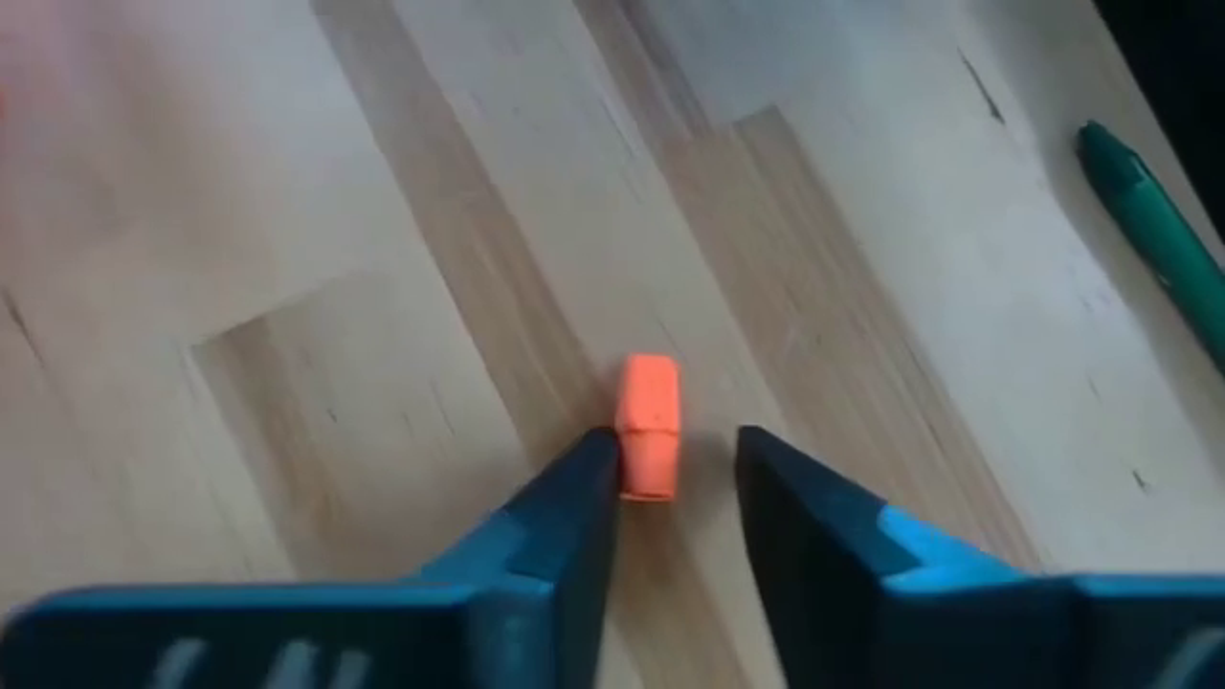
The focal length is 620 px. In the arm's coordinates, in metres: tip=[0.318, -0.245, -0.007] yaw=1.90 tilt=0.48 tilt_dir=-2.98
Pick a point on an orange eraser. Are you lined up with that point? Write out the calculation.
Orange eraser: at (649, 422)
Going straight down, the gripper lands at: (684, 450)
Offset right in the picture ≈ -0.007 m
Offset up in the picture ≈ 0.004 m
Picture right, in the arm's axes = (cos(yaw), sin(yaw)) = (cos(1.90), sin(1.90)) = (-0.323, 0.946)
Picture up, in the arm's axes = (-sin(yaw), cos(yaw)) = (-0.946, -0.323)
Move = offset right × picture right + offset up × picture up = -0.007 × (-0.323, 0.946) + 0.004 × (-0.946, -0.323) = (-0.002, -0.008) m
Target = tip + move = (0.318, -0.245) + (-0.002, -0.008) = (0.316, -0.253) m
Length of the move = √((-0.002)² + (-0.008)²) = 0.008 m
Lined up (within 0.02 m)? 0.008 < 0.02, so yes
